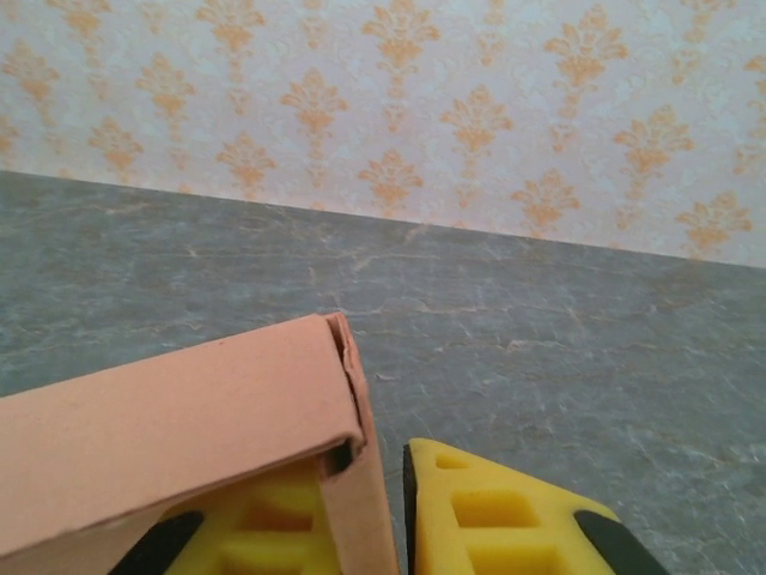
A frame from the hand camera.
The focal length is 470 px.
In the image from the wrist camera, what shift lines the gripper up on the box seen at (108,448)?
left by 0.042 m and up by 0.020 m
